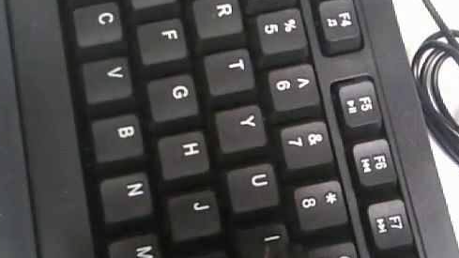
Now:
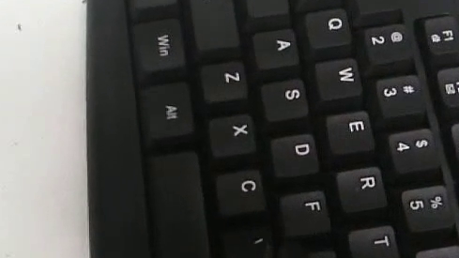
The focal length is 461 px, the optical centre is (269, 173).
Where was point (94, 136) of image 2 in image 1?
out of view
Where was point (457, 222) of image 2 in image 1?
[313, 46]
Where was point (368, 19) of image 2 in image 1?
out of view
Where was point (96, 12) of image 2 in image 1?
out of view
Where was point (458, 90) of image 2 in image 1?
out of view
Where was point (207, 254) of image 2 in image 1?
[67, 84]
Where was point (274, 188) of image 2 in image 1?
[133, 20]
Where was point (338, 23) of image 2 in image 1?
out of view
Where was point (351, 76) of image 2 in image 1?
out of view
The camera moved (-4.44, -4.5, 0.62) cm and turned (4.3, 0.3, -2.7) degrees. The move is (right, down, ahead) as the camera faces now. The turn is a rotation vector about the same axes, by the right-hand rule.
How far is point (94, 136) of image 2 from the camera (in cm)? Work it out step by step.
In image 1: out of view, so can't triangulate
Depth ≈ 15.6 cm
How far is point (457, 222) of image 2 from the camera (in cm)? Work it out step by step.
In image 1: (313, 46)
Lens distortion: small
Without the rotation = (313, 46) rotated by (-4.3, -0.3, 2.7) degrees = (315, 85)
Parallax in x = 315 - 457 = -142 px
Pixels from centre = 315 - 269 = 46 px
Depth = (focal length * move right - pixels from centre * move ahead) / parallax = (461 * (-4.44) - 46 * 0.62) / (-142) = (-2046.84 - 28.52) / (-142) = -2075.36 / (-142) = 14.6 cm
